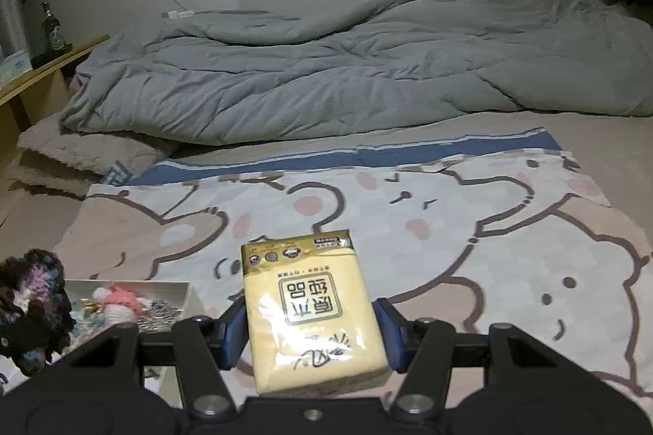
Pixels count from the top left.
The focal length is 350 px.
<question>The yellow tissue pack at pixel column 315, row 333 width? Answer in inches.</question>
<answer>My estimate is 1.7 inches.</answer>
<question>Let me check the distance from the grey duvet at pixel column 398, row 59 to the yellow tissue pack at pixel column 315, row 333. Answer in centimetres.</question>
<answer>Around 77.8 centimetres.</answer>
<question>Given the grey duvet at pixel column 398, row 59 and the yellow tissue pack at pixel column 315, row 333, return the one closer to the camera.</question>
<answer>That's the yellow tissue pack.</answer>
